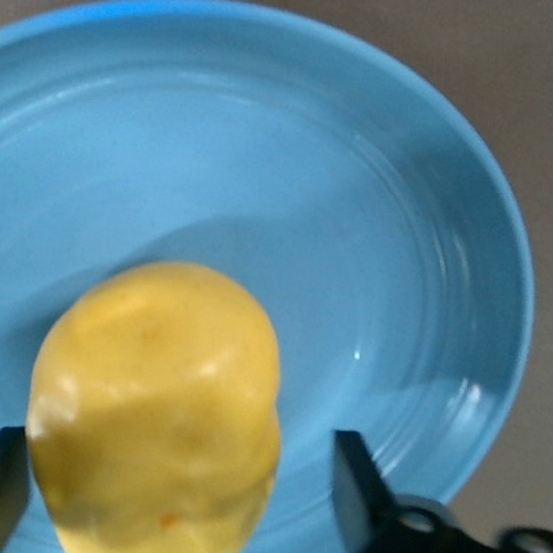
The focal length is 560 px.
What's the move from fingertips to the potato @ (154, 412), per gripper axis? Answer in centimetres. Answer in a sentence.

To bring the fingertips to the potato @ (154, 412), the gripper must move 0.5 cm left, 2.7 cm up and 3.7 cm back.

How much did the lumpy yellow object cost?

I can't tell its price from the photo.

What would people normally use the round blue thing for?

Holding or serving food

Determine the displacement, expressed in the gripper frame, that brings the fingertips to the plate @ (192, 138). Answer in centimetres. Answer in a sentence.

To touch the plate @ (192, 138), the robot must shift its gripper 0.3 cm right, 8.8 cm up and 1.1 cm back.

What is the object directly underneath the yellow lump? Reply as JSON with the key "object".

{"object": "plate"}

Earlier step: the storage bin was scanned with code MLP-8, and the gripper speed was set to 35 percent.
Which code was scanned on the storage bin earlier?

The storage bin's code was MLP-8.

